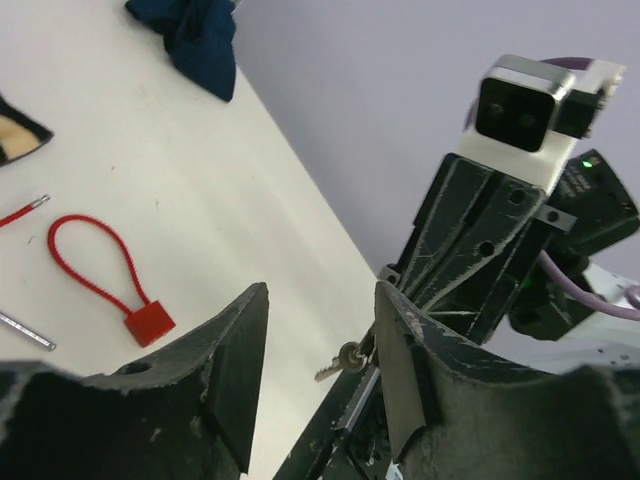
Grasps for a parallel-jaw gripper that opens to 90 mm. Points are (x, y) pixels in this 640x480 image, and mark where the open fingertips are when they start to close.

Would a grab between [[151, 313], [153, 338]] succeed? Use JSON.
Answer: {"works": false, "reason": "too_narrow"}

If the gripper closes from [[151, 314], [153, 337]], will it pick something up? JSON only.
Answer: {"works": false, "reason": "too_narrow"}

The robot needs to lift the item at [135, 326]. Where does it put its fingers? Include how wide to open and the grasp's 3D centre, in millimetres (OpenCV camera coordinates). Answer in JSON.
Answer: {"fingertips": [[130, 301], [162, 349]], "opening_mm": 53, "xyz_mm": [-166, 80, 357]}

